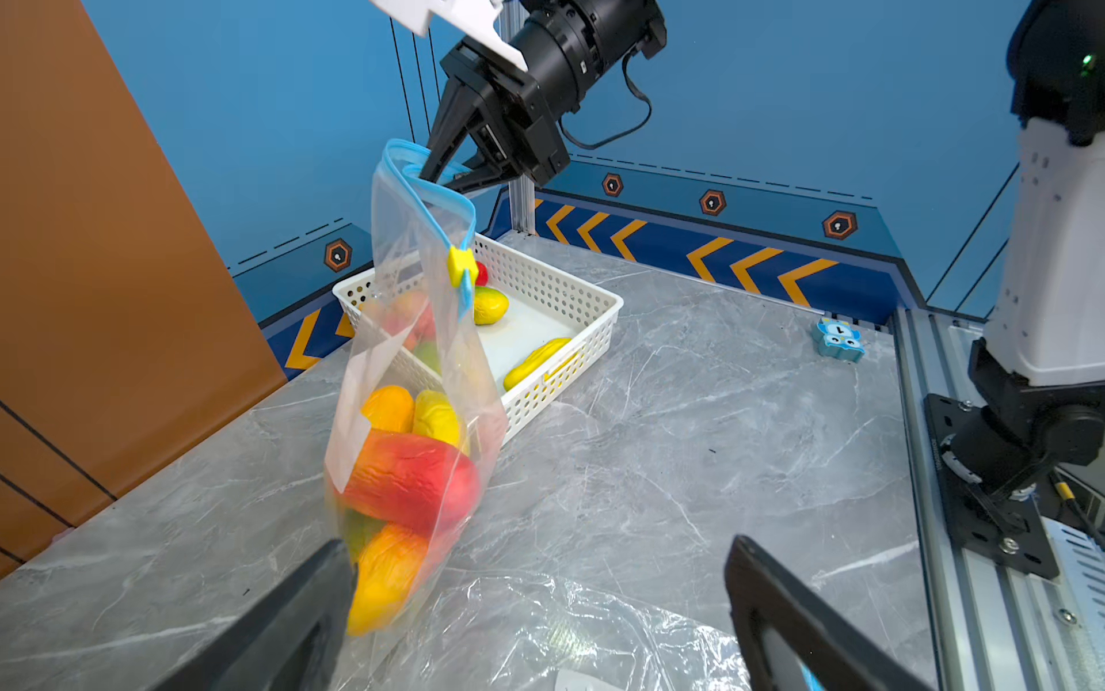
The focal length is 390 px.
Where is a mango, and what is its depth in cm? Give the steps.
Position in the image: (389, 562)
Edges: (356, 635), (404, 528)
Size in pixels = √((404 - 356)² + (635 - 528)²) = 117 px
Actual size ≈ 7.6 cm
Distance from the camera = focal length · actual size / size in pixels = 390 · 7.6 / 117 = 25.3 cm
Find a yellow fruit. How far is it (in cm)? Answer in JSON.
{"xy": [489, 308], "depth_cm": 58.7}
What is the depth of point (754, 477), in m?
0.409
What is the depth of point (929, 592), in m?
0.330
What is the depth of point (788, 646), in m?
0.074
